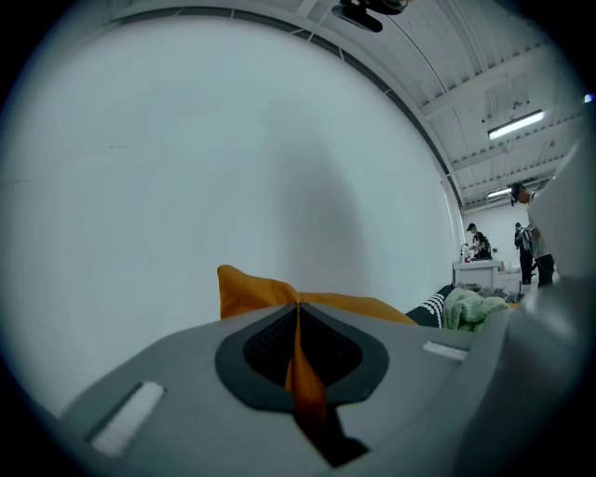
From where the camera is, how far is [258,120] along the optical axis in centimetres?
26.5

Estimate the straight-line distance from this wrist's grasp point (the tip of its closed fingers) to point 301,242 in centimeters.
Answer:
15.5

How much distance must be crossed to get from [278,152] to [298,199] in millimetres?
115

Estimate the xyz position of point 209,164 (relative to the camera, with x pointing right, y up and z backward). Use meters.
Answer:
(-0.165, 0.135, -0.219)

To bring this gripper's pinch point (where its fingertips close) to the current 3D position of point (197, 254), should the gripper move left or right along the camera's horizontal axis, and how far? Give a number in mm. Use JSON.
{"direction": "left", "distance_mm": 171}

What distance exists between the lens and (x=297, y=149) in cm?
29.1

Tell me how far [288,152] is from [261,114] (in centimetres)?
13.1

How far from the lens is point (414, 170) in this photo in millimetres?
699

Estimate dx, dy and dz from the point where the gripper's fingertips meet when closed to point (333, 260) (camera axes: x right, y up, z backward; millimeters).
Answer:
(66, 5, -177)

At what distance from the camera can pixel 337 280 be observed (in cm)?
28.3

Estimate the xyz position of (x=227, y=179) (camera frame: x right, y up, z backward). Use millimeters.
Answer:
(-127, 104, -228)

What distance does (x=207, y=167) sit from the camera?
21.7 cm

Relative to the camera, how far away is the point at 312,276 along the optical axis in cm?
25.8

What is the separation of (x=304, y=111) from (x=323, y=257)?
41.2 centimetres

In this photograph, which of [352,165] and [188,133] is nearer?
[188,133]

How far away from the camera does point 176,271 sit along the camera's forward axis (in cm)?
18.0

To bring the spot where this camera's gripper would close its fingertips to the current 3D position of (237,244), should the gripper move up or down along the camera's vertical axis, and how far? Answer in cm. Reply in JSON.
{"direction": "up", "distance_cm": 4.1}

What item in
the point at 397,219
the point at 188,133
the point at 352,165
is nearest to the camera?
the point at 188,133

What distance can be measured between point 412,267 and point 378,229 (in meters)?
0.265

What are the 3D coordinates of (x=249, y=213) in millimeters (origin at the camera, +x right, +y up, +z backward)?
(-85, 40, -233)

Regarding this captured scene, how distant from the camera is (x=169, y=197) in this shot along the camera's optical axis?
0.603 ft

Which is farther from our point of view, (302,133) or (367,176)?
(367,176)

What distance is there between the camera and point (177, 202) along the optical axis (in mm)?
190

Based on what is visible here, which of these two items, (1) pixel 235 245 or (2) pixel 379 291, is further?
(2) pixel 379 291

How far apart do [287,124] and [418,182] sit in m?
0.867

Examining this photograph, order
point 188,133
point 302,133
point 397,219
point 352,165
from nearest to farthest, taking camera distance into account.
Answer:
1. point 188,133
2. point 302,133
3. point 352,165
4. point 397,219

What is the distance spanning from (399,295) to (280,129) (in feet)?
1.972
